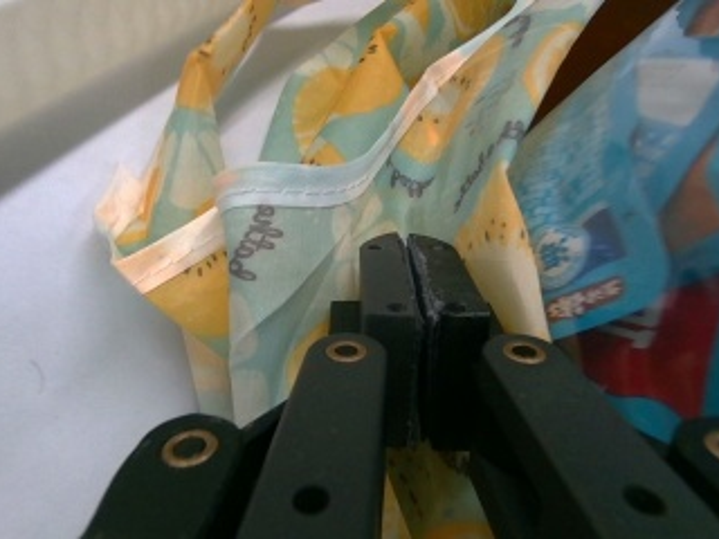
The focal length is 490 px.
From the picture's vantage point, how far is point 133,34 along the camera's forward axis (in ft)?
0.405

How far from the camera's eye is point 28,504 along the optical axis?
0.088 m

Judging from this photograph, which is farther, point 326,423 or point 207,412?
point 207,412

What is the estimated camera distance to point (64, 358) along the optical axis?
100 millimetres

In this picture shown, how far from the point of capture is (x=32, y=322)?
0.100 m

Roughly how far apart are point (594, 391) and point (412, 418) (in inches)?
1.18

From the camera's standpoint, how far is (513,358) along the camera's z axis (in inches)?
2.78

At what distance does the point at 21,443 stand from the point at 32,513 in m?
0.013

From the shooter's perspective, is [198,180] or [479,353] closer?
[479,353]

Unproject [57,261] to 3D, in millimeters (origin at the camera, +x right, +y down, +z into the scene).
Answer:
(-67, -2, 106)

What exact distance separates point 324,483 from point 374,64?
0.347 feet

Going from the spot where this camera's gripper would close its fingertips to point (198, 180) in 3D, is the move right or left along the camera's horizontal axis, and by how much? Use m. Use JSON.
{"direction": "left", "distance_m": 0.045}

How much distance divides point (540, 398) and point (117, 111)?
0.123 m

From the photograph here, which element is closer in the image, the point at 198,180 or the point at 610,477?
the point at 610,477

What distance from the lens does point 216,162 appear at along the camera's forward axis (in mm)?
106

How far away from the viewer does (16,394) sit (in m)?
0.094

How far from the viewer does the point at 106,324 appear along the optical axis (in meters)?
0.106

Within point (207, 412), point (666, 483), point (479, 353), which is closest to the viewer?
point (666, 483)

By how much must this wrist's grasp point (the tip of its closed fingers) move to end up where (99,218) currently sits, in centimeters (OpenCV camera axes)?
(-6.9, -1.4, 0.0)

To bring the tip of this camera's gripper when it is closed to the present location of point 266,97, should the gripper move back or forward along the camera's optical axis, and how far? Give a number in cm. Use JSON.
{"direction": "forward", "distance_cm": 3.7}

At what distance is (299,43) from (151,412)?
4.86 inches

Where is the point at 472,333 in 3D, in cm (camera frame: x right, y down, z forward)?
(1.8, 1.0, 7.8)

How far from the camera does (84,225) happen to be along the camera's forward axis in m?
0.112

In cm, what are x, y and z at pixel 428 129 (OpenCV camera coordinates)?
(1.6, -3.2, 11.2)

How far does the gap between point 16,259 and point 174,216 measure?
34 mm

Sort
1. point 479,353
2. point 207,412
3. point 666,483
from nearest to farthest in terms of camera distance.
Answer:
point 666,483, point 479,353, point 207,412

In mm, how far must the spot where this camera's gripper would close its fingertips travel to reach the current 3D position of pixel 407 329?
35
